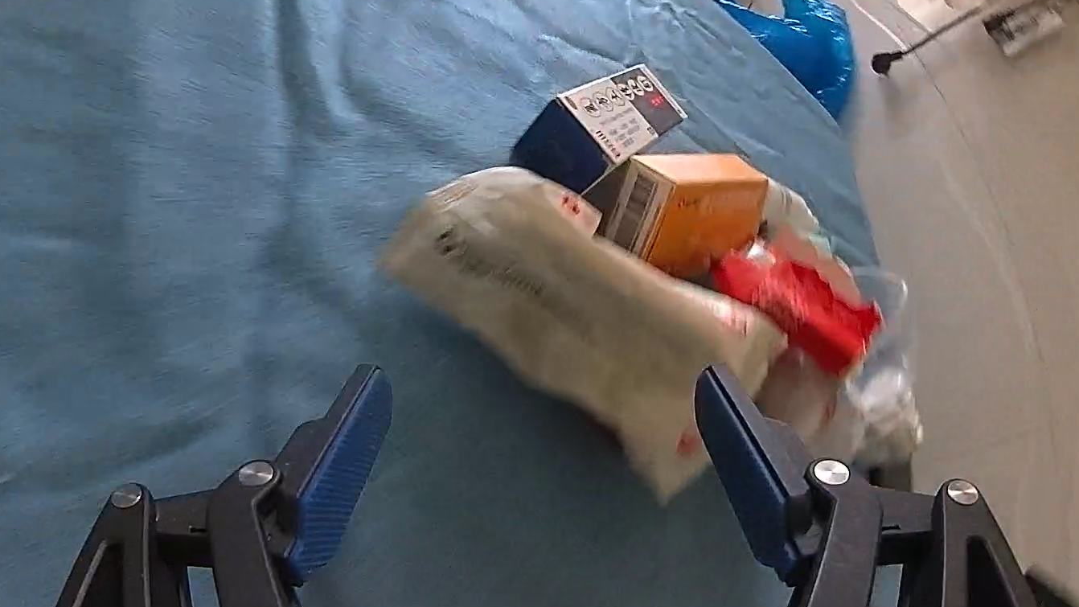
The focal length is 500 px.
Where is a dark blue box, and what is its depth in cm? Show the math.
Position in the image: (596, 125)
Opposite edges: (564, 93), (618, 166)
Apparent size = √((618 - 564)² + (166 - 93)²) = 91 px
Actual size ≈ 3.4 cm
Distance = focal length × actual size / apparent size = 500 × 3.4 / 91 = 18.7 cm
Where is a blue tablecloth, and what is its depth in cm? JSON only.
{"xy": [146, 157], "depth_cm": 11.3}
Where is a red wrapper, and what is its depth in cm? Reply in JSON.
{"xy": [797, 305], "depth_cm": 17.2}
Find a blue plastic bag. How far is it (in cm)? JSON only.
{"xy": [806, 28], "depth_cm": 71.3}
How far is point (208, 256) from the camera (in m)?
0.117
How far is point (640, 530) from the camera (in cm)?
15.9
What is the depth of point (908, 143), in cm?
56.1
